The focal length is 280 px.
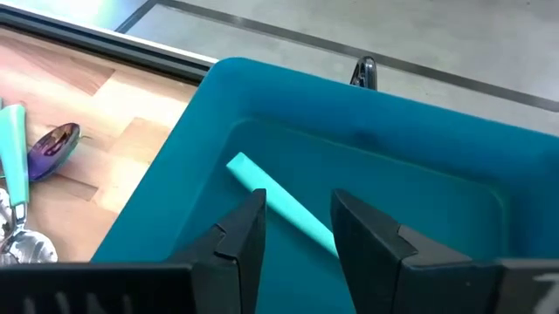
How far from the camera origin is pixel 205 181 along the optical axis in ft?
0.77

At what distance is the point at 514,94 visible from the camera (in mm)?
1363

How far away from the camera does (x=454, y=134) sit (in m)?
0.20

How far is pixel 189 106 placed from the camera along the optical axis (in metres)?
0.19

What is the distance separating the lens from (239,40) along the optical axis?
60.59 inches

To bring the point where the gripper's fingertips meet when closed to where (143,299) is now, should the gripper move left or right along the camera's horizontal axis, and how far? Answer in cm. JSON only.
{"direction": "left", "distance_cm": 2.7}

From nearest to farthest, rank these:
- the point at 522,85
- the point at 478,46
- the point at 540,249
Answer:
1. the point at 540,249
2. the point at 522,85
3. the point at 478,46

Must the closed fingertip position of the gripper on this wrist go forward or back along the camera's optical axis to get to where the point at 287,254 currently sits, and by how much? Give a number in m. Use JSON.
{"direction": "forward", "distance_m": 0.099}

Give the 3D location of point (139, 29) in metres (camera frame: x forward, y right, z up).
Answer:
(1.580, -0.780, 0.711)

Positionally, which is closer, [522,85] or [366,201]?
[366,201]

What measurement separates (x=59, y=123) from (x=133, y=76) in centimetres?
8.1

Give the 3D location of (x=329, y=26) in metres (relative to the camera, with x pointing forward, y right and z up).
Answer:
(1.600, 0.286, 0.731)

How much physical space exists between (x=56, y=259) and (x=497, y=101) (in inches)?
66.53

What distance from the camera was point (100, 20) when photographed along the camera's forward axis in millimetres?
1589

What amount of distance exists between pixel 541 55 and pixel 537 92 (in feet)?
0.96

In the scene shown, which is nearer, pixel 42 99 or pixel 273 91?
pixel 273 91

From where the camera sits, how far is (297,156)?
0.812 ft

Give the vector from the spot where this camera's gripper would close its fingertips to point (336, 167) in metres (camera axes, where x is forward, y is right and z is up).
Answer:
(0.133, 0.038, 0.009)

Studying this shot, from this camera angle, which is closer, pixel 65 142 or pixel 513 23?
pixel 65 142

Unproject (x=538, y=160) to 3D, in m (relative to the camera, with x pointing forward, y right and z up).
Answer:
(0.194, 0.179, -0.003)

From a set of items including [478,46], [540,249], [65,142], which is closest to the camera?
[540,249]

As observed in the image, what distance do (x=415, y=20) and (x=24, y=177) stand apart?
6.223 feet

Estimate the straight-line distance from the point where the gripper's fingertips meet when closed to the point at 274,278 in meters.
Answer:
0.11

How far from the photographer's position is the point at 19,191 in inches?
8.72

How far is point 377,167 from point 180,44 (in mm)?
1545

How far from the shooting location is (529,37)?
156.7cm

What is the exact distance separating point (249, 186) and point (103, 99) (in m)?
0.18
